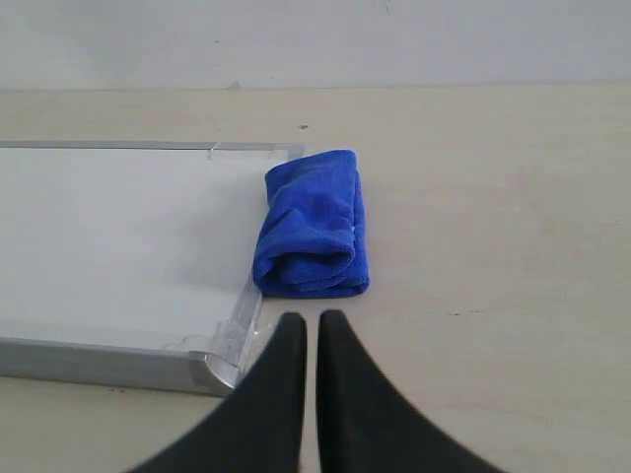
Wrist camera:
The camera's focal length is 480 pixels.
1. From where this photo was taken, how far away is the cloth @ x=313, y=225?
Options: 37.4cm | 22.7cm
37.4cm
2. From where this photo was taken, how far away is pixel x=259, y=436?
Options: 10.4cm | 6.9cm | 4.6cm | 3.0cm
6.9cm
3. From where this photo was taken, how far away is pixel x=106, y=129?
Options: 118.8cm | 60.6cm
60.6cm
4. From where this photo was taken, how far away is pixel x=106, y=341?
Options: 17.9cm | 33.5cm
33.5cm
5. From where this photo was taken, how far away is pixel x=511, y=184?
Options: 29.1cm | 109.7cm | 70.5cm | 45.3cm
45.3cm
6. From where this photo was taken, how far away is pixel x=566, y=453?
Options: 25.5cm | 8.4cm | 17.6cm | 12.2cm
25.5cm
